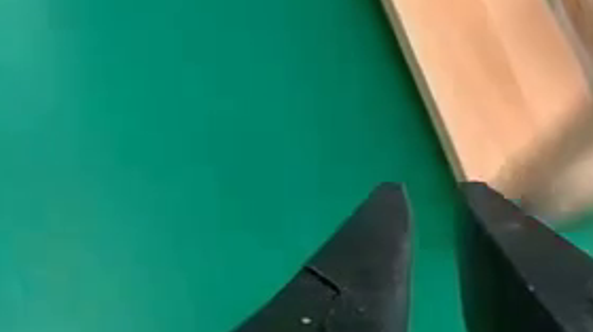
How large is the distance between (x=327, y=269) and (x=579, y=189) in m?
0.264

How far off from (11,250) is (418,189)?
0.619 feet

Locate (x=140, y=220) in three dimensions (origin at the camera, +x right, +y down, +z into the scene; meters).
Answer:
(-0.070, 0.024, 0.330)

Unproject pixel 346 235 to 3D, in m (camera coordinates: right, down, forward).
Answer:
(0.006, 0.008, 0.084)

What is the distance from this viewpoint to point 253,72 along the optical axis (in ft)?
1.201

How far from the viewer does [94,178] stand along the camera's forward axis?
0.336 m

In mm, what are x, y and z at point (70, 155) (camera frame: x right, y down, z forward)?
(-105, -6, 340)

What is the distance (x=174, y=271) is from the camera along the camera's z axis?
1.055 feet

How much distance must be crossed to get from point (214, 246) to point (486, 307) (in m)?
0.247

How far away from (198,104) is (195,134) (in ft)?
0.056

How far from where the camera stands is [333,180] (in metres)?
0.345

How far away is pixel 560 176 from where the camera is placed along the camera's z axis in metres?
0.307

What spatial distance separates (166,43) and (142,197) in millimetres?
87

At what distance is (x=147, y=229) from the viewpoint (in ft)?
1.077

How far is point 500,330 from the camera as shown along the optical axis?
0.083 meters

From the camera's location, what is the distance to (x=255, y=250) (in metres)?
0.328

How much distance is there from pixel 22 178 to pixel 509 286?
29.6 centimetres

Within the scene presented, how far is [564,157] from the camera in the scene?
1.019ft
